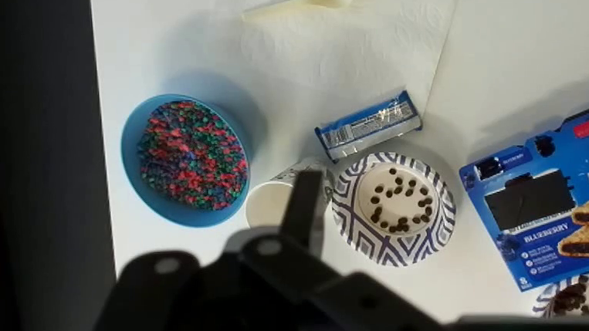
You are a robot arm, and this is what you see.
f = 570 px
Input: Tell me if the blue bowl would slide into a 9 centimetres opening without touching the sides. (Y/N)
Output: N.
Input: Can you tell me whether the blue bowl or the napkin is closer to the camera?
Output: napkin
